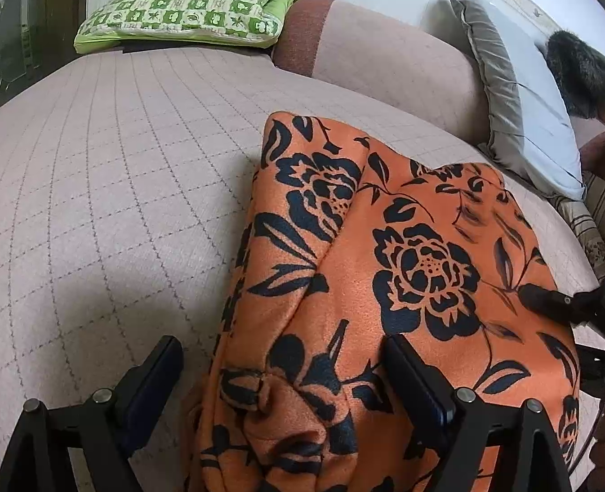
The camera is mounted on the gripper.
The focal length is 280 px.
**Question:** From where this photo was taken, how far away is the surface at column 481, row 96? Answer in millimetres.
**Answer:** 513 millimeters

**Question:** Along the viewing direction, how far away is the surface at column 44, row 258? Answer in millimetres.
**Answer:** 116 millimeters

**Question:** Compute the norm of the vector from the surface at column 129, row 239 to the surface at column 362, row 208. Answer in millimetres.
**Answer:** 138 millimeters

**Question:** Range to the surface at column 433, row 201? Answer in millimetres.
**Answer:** 180 millimeters

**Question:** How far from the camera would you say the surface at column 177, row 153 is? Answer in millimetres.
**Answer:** 215 millimeters

